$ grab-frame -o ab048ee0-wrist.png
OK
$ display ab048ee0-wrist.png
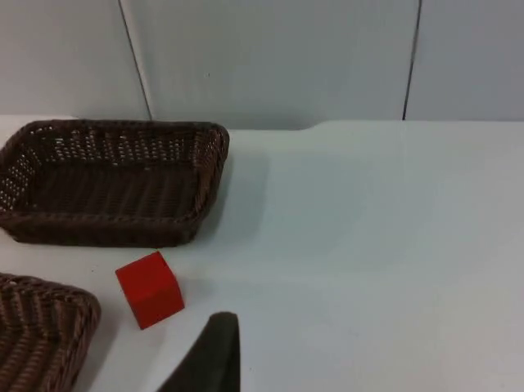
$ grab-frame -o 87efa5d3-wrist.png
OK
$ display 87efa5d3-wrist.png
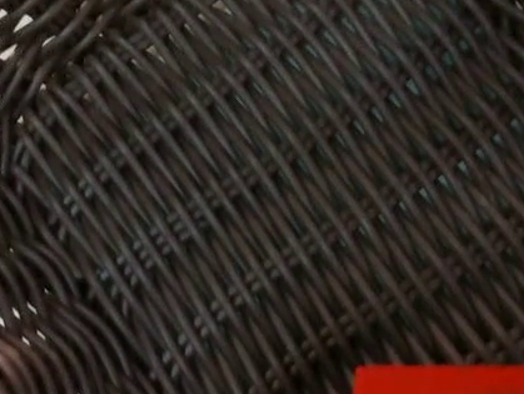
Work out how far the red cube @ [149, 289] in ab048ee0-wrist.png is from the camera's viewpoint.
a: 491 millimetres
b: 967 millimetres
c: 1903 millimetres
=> a: 491 millimetres
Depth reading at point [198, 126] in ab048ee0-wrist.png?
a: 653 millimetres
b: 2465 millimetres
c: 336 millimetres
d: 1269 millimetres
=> a: 653 millimetres
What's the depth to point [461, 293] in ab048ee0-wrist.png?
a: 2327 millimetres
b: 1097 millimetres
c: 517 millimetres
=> c: 517 millimetres
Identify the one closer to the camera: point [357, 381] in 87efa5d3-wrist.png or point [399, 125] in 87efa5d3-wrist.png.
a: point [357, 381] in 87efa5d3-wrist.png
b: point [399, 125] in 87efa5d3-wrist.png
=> a: point [357, 381] in 87efa5d3-wrist.png
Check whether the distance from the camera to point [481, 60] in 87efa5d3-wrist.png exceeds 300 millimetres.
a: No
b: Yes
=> a: No
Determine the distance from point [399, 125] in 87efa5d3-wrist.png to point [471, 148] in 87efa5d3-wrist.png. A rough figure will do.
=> 18 millimetres
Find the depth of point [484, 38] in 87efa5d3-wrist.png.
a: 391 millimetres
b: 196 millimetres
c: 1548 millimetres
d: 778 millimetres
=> b: 196 millimetres
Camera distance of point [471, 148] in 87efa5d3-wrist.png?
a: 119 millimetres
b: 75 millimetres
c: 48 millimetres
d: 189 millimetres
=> d: 189 millimetres
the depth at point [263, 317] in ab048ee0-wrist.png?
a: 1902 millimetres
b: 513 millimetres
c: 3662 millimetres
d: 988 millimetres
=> b: 513 millimetres
